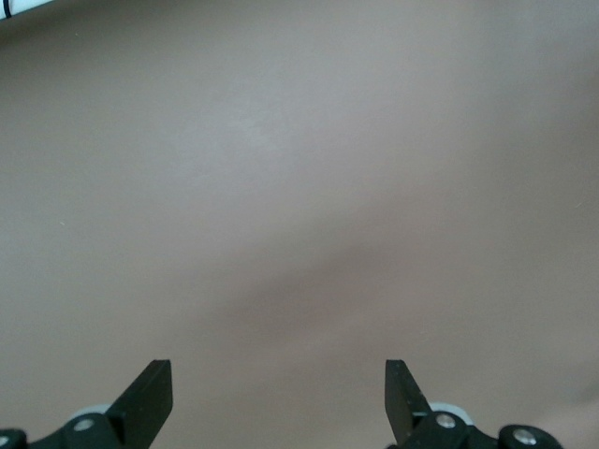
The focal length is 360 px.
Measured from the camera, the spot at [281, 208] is 58.3 centimeters away.
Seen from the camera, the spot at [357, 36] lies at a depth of 55.0 centimeters.
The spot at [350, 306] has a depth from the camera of 61.7 centimeters.
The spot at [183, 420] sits 62.8 centimeters from the camera.
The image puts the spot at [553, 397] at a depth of 67.3 centimeters.
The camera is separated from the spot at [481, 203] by 60.5 centimeters.
